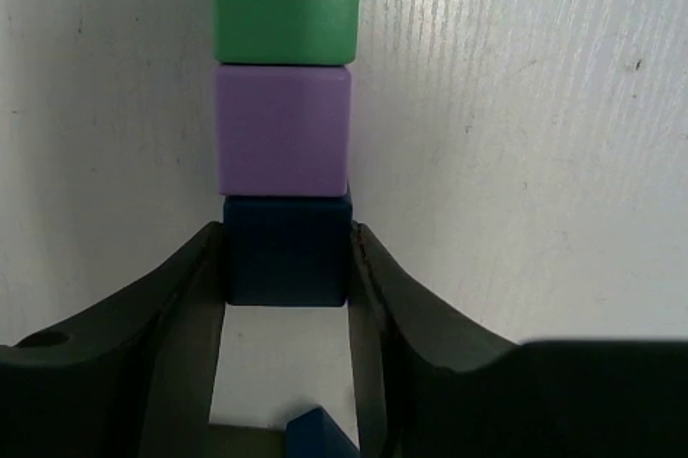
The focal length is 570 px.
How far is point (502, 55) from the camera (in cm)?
14.7
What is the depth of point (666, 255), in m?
0.172
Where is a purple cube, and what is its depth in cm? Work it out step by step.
Position in the image: (280, 115)
Edges: (216, 131), (349, 131)
Size in the image = 349 - 216 = 133 px
Real size ≈ 2.8 cm
Distance = focal length * real size / size in the image = 570 * 2.8 / 133 = 12.0 cm
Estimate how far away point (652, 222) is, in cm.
16.7
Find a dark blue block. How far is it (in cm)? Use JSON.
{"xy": [288, 258], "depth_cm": 13.5}
